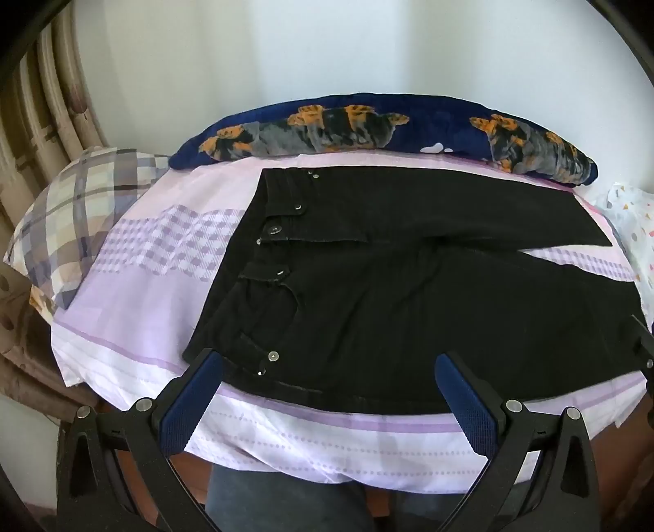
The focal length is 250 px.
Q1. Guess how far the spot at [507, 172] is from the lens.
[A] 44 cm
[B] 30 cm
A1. A

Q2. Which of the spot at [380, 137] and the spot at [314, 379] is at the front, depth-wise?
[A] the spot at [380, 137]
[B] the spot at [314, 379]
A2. B

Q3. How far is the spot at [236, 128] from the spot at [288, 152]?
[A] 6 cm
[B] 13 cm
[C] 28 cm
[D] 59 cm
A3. B

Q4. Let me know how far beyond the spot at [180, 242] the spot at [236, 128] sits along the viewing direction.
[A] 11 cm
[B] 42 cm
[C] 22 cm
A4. A

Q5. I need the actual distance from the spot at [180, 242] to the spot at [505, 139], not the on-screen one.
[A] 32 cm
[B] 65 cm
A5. B

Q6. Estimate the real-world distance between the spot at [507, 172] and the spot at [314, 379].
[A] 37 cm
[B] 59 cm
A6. B

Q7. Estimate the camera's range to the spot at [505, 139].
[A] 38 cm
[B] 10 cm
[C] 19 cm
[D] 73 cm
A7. A

